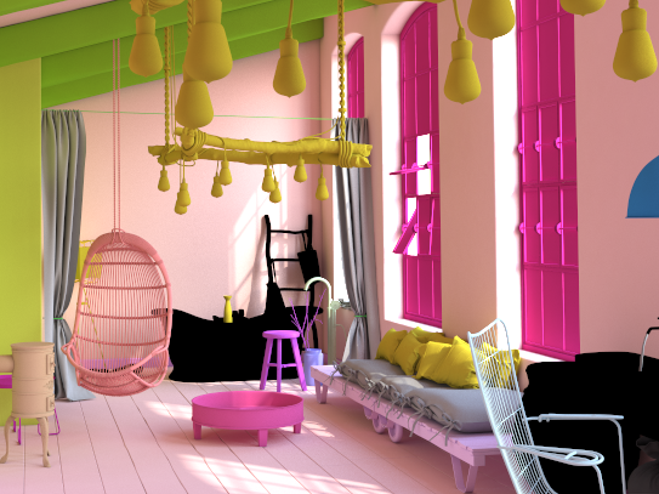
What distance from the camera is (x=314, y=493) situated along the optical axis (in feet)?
22.3

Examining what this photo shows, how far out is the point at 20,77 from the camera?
28.8ft

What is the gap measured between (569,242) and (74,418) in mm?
4409

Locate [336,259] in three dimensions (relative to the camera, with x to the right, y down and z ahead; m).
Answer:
(0.08, 0.14, 12.46)

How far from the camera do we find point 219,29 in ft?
7.20

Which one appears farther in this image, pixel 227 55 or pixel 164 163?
pixel 164 163

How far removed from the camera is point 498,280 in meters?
8.25

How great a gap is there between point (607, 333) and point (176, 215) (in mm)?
6681

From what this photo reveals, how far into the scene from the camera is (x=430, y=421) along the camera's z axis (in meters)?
7.54

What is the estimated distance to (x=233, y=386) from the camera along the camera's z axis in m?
11.0

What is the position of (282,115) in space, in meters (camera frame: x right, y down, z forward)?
(-0.56, -1.56, 12.73)

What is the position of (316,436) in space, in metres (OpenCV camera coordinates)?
(-0.11, 1.47, 8.54)

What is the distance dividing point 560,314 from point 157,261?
3.16 meters

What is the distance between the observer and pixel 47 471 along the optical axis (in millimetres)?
7247

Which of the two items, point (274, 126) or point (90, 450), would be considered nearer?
point (90, 450)

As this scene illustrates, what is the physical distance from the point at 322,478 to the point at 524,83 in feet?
10.8

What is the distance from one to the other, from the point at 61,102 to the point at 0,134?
3232mm

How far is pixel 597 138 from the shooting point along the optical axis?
6782 mm

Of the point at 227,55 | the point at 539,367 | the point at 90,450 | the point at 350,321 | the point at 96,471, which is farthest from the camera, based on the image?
the point at 350,321

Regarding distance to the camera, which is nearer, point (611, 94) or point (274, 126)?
point (611, 94)

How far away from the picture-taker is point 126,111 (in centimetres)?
1222

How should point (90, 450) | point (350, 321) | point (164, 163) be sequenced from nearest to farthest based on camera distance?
point (90, 450)
point (164, 163)
point (350, 321)

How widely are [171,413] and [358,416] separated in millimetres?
1630
